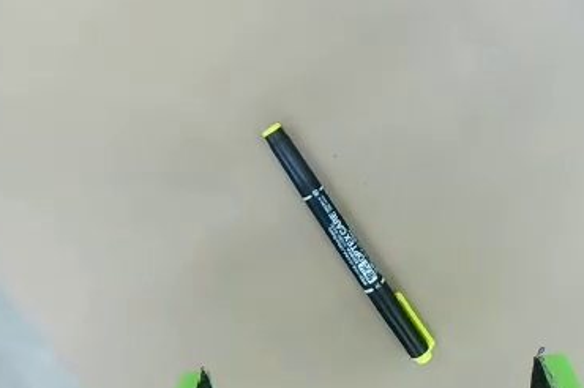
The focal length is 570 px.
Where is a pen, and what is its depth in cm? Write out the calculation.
Position in the image: (346, 242)
Endpoints: (266, 129), (430, 359)
Size in pixels = sqrt((430 - 266)^2 + (359 - 129)^2) = 282 px
Real size: about 13.4 cm
Distance = focal length * real size / size in pixels = 570 * 13.4 / 282 = 27.1 cm
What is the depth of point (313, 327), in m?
0.280
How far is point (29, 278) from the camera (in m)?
0.278
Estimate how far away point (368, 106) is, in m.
0.244
